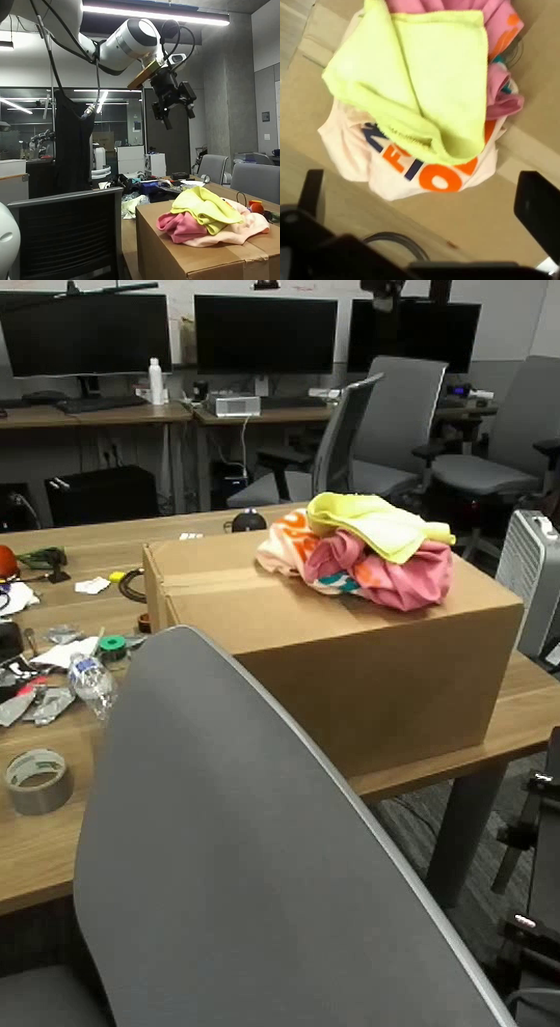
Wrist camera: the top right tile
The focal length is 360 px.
Q1. Work out how far the white t-shirt at pixel x=352, y=161 is from the camera's viewpoint.
A1. 52.1 centimeters

Q2. I need to know which of the surface at x=306, y=228 and the surface at x=435, y=187 is farther from the camera.
A2. The surface at x=435, y=187

Q3. What depth would a depth sensor at the camera report for the surface at x=304, y=233?
A3. 10.2 centimeters

Q4. Of the surface at x=353, y=158 and the surface at x=396, y=116, which sits deeper in the scene?
A4. The surface at x=353, y=158

Q5. Between the surface at x=304, y=233 and the white t-shirt at pixel x=352, y=161, how far is it?
A5. 42.4 centimeters

Q6. Depth reading at the surface at x=389, y=17?
A6. 36.5 centimeters

Q7. Tell me how far into the scene the surface at x=377, y=27 sits, measured from the camera.
A7. 36.6 centimeters

Q8. For the log: distance between the surface at x=353, y=158 and the surface at x=377, y=27?
A8. 21.7 centimeters

